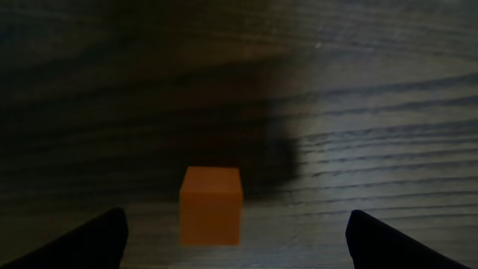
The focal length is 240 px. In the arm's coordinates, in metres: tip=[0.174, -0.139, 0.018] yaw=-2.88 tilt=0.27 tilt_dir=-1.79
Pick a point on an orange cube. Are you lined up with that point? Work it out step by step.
Orange cube: at (211, 189)
Going straight down, the gripper lands at: (234, 224)
Offset right in the image ≈ -0.008 m
Offset up in the image ≈ 0.015 m
Image right, in the arm's axes = (cos(yaw), sin(yaw)) = (cos(-2.88), sin(-2.88)) = (-0.966, -0.259)
Image up, in the arm's axes = (-sin(yaw), cos(yaw)) = (0.259, -0.966)
Move = offset right * image right + offset up * image up = -0.008 * (-0.966, -0.259) + 0.015 * (0.259, -0.966) = (0.012, -0.012) m
New position = tip + move = (0.174, -0.139) + (0.012, -0.012) = (0.186, -0.151) m
Distance to move = sqrt(0.012^2 + (-0.012)^2) = 0.017 m
Lined up (within 0.02 m)? 0.017 < 0.02, so yes
